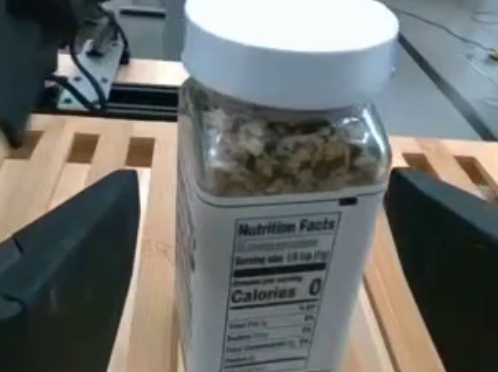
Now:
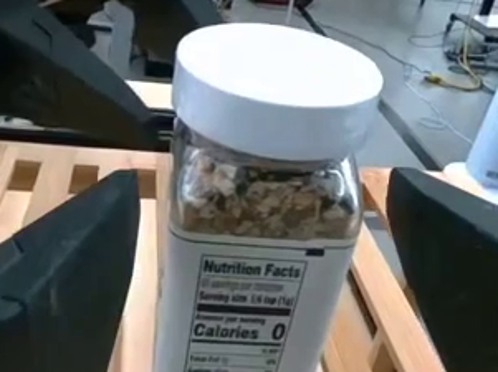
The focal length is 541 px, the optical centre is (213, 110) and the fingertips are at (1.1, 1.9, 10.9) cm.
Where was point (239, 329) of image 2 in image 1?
[276, 290]
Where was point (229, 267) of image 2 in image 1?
[263, 228]
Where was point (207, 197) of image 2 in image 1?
[236, 159]
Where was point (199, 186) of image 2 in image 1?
[226, 148]
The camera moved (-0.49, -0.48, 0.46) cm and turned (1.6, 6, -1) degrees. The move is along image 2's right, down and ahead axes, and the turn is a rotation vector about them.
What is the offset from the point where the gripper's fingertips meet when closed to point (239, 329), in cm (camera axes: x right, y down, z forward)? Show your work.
Match in image 1: (276, 290)
Lens distortion: small
With the camera's turn undone = (276, 290) rotated by (-1.6, -6, 1) degrees = (216, 306)
Disparity in x = 216 - 239 = -23 px
Pixels from centre = 216 - 213 = 3 px
Depth = (focal length × move right - pixels from centre × move ahead) / disparity = (541 × (-0.49) - 3 × 0.46) / (-23) = (-265.09 - 1.38) / (-23) = -266.47 / (-23) = 11.6 cm
Right of the camera = (x - centre x) × depth / focal length = (239 - 213) × 11.6 / 541 = 0.6 cm
Down from the camera = (y - centre y) × depth / focal length = (329 - 110) × 11.6 / 541 = 4.7 cm
Offset = (right, down, depth) - fingertips = (0.6, 4.7, 11.6) - (1.1, 1.9, 10.9) = (-0.5, 2.8, 0.7) cm
Between the fingers? no
